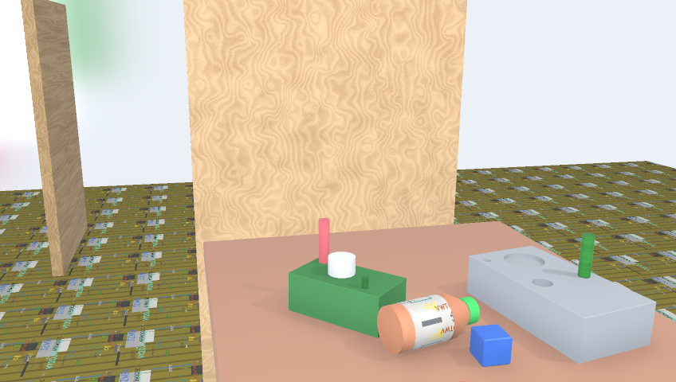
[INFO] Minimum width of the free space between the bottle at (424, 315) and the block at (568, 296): 5.9 centimetres
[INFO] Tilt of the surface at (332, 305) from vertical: 0°
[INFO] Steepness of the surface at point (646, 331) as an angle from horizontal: 90°
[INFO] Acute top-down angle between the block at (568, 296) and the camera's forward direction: 24°
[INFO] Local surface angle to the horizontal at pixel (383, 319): 90°
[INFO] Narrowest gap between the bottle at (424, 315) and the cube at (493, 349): 1.4 centimetres
